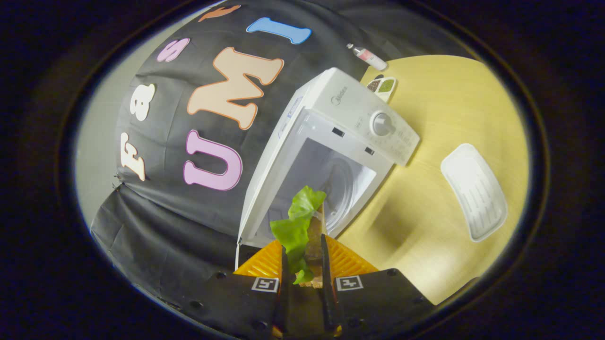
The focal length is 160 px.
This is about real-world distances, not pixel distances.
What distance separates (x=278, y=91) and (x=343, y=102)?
1.457 feet

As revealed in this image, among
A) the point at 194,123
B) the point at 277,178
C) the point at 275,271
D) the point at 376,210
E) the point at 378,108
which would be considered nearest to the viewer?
the point at 275,271

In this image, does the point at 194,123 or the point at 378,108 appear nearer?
the point at 378,108

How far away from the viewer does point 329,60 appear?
19.07 inches

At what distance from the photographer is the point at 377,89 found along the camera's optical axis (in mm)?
414

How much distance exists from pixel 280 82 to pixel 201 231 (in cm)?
90.0

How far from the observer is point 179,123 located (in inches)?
17.88

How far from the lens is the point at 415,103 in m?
0.280

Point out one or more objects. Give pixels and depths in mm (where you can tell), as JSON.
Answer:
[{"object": "white microwave", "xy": [359, 113], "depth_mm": 199}, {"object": "small bottle", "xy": [368, 55]}, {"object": "green lettuce leaf", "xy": [298, 222]}, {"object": "divided dish", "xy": [382, 86], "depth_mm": 396}, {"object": "empty white tray", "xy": [475, 191]}]

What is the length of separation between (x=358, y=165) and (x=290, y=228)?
0.288 meters

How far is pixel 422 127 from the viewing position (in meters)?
0.258

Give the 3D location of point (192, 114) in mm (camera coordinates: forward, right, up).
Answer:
(455, -458, 279)

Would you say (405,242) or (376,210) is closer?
(405,242)

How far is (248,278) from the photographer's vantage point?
0.199 ft

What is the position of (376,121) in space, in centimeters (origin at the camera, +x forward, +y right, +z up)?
(20.7, 11.7, 9.4)

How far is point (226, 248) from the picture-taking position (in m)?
0.682

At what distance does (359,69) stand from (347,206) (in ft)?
2.302

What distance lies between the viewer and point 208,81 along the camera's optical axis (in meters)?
0.409
